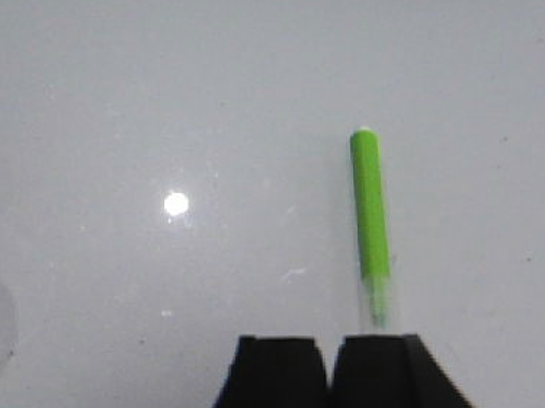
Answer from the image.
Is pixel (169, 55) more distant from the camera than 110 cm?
No.
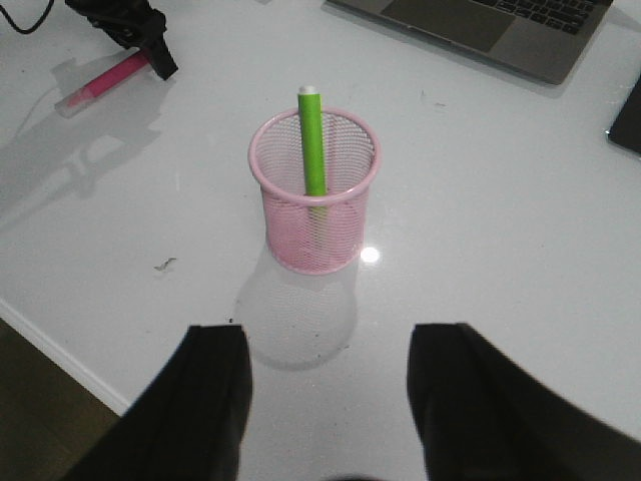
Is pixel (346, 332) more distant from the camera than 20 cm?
Yes.
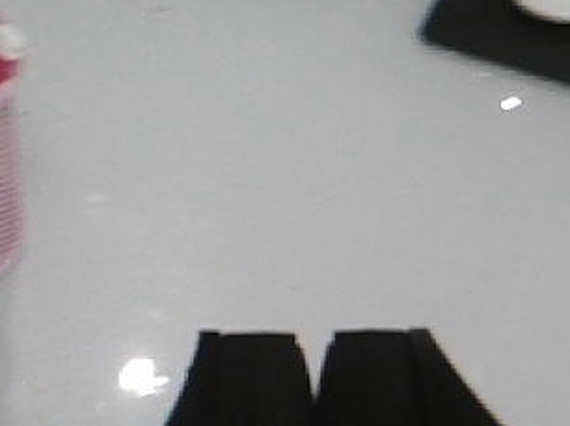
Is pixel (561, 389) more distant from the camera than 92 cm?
No.
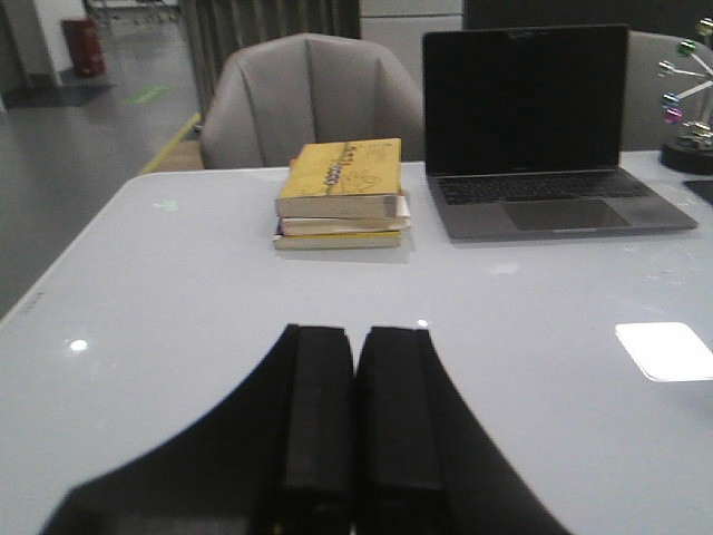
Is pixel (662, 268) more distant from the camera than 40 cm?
Yes.
